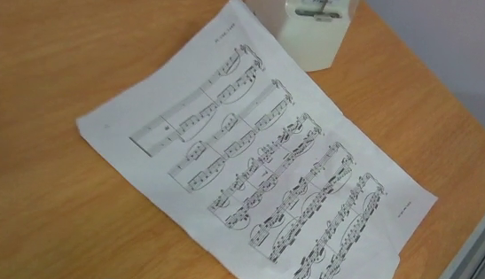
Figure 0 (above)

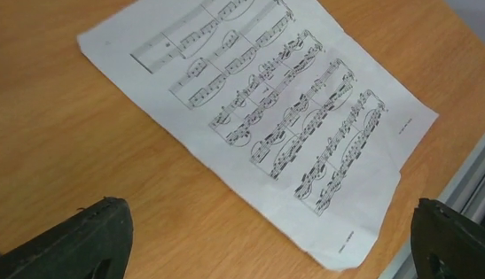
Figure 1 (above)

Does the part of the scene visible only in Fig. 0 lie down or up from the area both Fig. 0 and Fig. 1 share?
Up.
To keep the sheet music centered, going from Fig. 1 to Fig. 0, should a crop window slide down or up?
Down.
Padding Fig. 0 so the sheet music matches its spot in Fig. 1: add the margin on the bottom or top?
Bottom.
